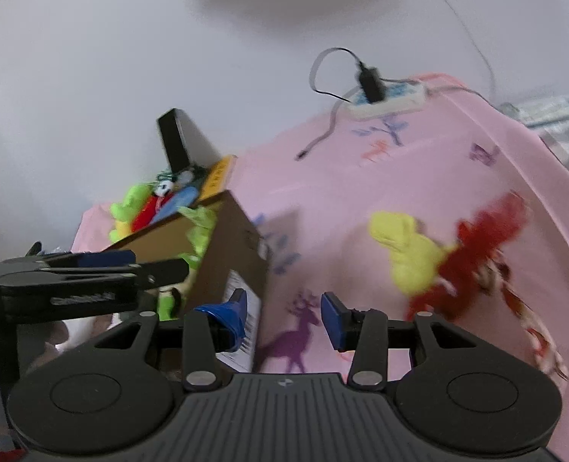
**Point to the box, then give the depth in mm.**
column 230, row 253, 294 mm

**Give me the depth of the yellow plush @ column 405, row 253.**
239 mm

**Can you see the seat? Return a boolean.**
false

